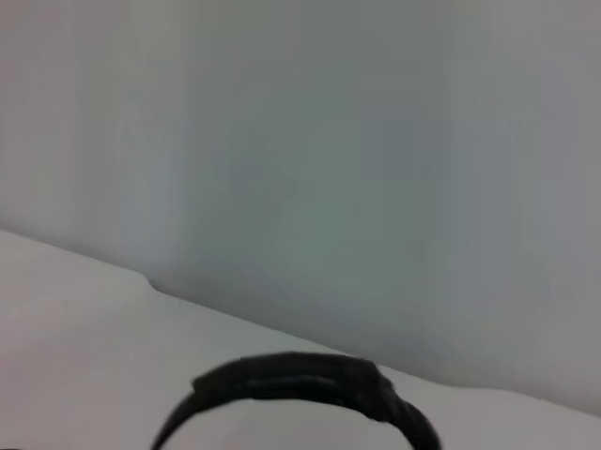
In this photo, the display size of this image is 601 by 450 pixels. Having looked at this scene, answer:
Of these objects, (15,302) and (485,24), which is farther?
(15,302)

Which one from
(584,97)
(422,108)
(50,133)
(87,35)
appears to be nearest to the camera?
(584,97)

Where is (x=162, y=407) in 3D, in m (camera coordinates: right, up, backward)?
(-0.106, -0.134, -0.422)

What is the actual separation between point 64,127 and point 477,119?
50.9cm

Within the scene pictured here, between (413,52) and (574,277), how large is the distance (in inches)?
8.12

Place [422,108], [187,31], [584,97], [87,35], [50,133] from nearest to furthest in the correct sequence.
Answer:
[584,97] < [422,108] < [187,31] < [87,35] < [50,133]

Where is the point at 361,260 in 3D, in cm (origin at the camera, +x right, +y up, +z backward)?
(4.8, -3.0, -50.9)

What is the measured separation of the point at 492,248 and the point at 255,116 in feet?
0.812

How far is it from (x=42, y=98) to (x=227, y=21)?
0.312 m

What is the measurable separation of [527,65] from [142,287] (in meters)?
0.441

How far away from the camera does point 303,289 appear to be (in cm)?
55.2

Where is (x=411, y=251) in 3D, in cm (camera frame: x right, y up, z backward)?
(8.8, -2.1, -48.0)

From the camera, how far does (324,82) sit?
49.1cm

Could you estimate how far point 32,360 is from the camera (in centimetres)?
48.2

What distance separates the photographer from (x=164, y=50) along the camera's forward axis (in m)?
0.589

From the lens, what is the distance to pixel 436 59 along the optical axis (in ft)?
1.422

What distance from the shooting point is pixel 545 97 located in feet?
1.301

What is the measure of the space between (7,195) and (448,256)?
2.077ft

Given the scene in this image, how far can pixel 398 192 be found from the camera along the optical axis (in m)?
0.474

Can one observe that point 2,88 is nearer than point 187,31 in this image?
No

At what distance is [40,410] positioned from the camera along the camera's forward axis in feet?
1.369

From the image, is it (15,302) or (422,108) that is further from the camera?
(15,302)

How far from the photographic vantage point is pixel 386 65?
17.99 inches
